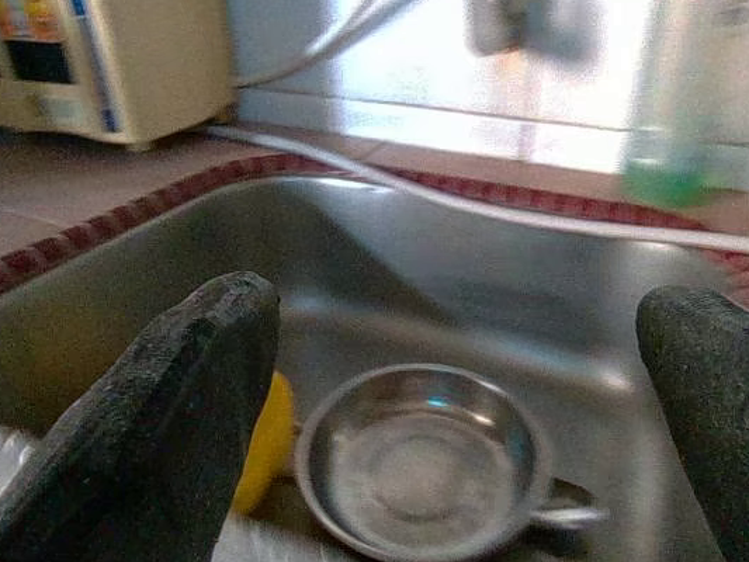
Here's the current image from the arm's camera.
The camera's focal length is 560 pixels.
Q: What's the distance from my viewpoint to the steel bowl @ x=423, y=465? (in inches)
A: 15.3
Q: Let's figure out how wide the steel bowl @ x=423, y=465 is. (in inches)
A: 6.2
